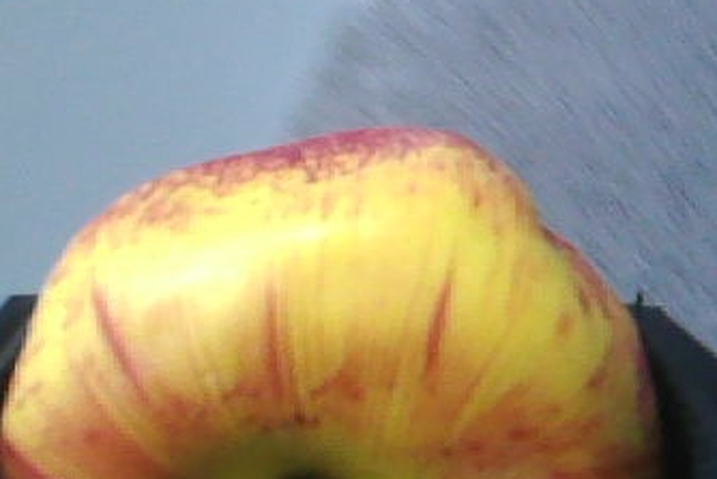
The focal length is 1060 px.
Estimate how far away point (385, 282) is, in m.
0.09
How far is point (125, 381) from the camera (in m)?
0.09
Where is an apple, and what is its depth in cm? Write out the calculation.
Position in the image: (329, 413)
Endpoints: (7, 395), (651, 395)
Size in pixels = 651 - 7 = 644 px
Physical size ≈ 5.6 cm
Depth = focal length * physical size / size in pixels = 1060 * 5.6 / 644 = 9.2 cm
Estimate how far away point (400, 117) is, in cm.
48.1
